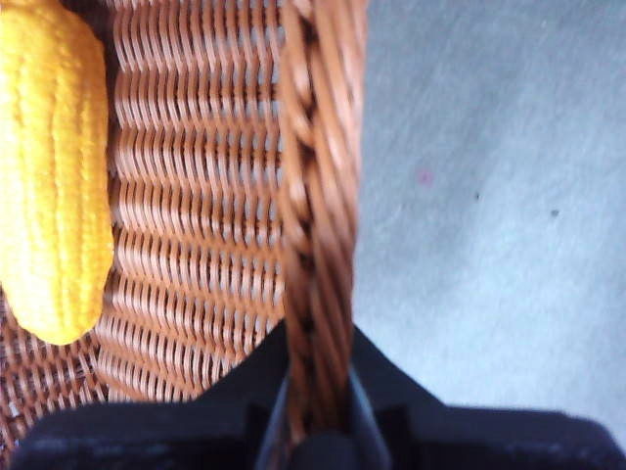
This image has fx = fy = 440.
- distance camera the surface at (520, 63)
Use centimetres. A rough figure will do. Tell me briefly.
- It's roughly 29 centimeters from the lens.
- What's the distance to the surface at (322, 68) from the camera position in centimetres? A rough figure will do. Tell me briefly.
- 8 centimeters or so.
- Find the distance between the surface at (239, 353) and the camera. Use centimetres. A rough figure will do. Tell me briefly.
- Maybe 19 centimeters.
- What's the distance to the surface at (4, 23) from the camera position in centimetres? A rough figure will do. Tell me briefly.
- The surface at (4, 23) sits about 18 centimeters away.
